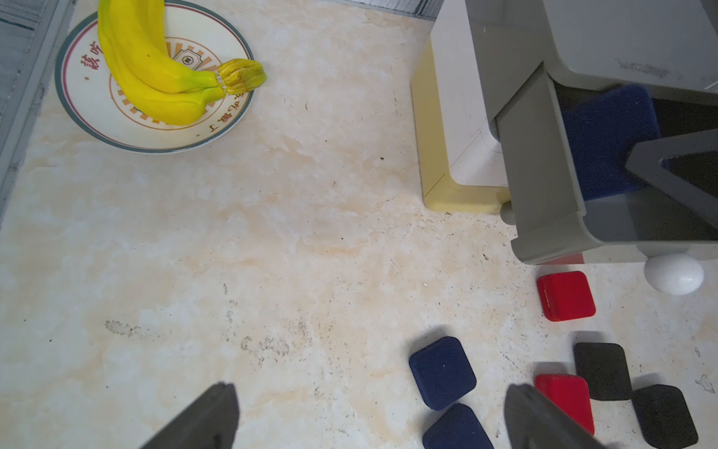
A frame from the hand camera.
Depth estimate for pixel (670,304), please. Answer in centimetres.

40

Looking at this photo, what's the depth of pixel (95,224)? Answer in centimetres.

29

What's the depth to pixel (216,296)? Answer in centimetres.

30

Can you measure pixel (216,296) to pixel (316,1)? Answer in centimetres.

41

